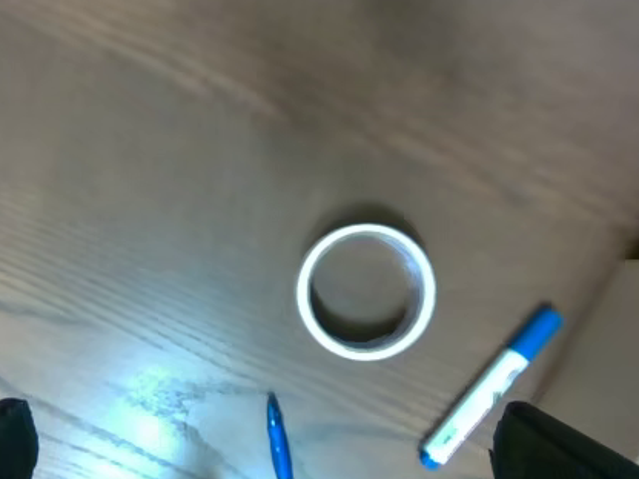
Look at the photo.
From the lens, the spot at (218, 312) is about 34.7cm away.
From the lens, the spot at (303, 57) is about 35.6cm away.
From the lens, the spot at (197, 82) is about 34.6cm away.
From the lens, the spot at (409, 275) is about 36.5cm away.
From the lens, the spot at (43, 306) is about 33.0cm away.
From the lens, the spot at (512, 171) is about 37.7cm away.
